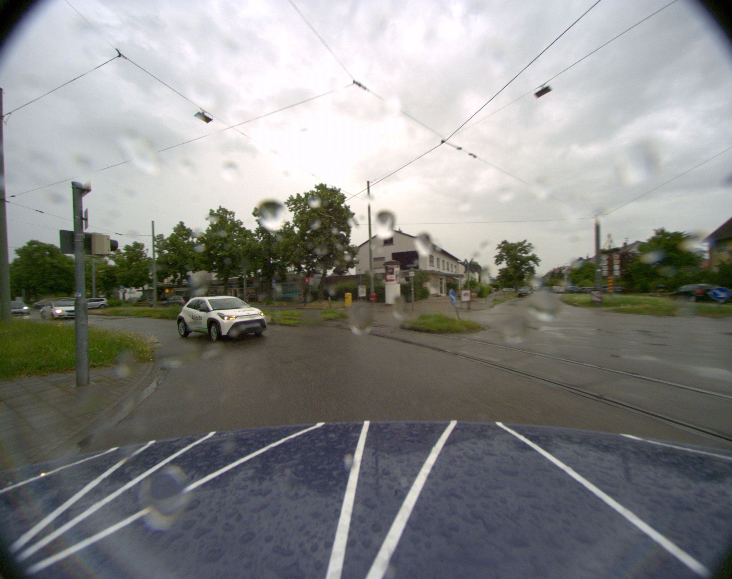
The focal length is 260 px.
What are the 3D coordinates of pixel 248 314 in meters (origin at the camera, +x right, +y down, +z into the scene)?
(-4.20, 0.77, 9.09)

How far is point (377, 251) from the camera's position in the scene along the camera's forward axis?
113ft

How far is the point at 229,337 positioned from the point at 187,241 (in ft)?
113

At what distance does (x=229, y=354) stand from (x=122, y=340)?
3235mm

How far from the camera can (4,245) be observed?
40.0 ft

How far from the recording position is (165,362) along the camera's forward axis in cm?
678

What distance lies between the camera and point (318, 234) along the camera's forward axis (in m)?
24.7

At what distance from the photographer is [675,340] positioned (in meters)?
7.18

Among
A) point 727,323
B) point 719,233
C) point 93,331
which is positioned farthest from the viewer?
point 719,233

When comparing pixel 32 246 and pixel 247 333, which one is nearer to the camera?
pixel 247 333

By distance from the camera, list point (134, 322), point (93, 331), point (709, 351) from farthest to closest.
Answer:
1. point (134, 322)
2. point (93, 331)
3. point (709, 351)

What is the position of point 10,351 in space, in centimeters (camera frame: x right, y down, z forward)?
(-938, 155, 675)

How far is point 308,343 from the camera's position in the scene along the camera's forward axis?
8315 millimetres

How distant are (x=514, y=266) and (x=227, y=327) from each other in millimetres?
60216

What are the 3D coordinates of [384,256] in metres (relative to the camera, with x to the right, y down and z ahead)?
(2.26, -4.68, 33.80)

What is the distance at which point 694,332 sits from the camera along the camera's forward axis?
829 centimetres

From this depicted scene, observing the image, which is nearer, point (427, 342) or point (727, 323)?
point (427, 342)

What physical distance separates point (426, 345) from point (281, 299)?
3371 cm

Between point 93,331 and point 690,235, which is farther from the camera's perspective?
point 690,235

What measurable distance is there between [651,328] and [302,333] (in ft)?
42.7

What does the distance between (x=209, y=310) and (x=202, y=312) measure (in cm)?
31

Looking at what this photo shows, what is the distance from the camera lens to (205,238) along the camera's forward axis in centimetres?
3403

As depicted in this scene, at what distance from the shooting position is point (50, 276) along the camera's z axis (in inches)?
1997
